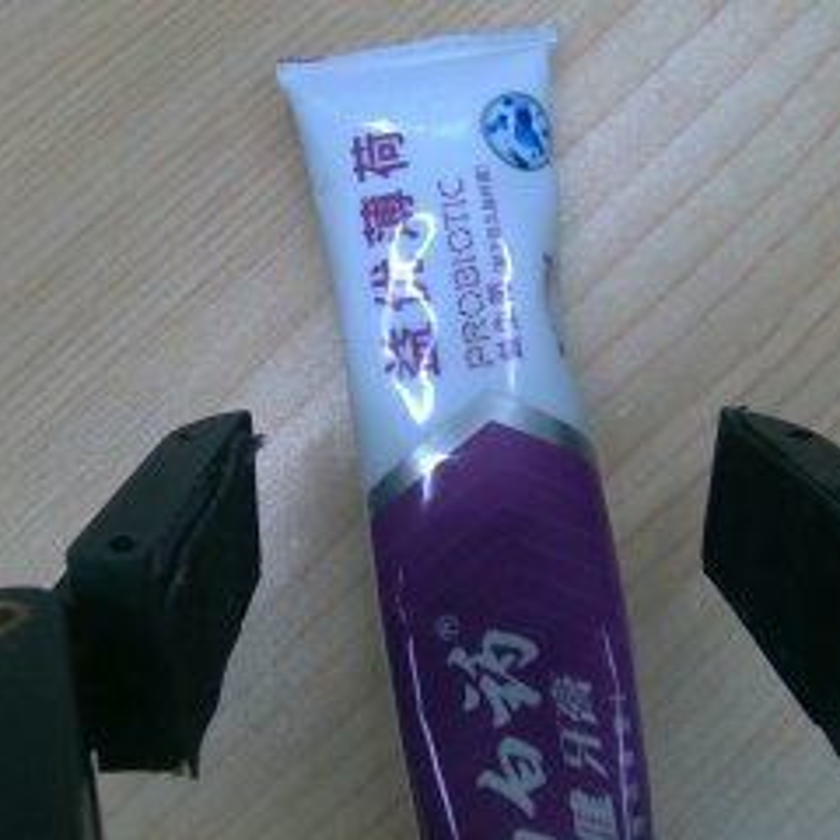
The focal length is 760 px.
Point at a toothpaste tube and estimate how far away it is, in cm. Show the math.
Position in the image: (421, 113)
Edge pixels: (361, 459), (587, 431)
Apparent span = sqrt((587 - 361)^2 + (459 - 431)^2) = 228 px
Physical span ≈ 3.4 cm
Depth = focal length * physical span / apparent span = 760 * 3.4 / 228 = 11.3 cm
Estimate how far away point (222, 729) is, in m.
0.129
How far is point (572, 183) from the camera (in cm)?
13.1
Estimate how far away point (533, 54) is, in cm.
12.2
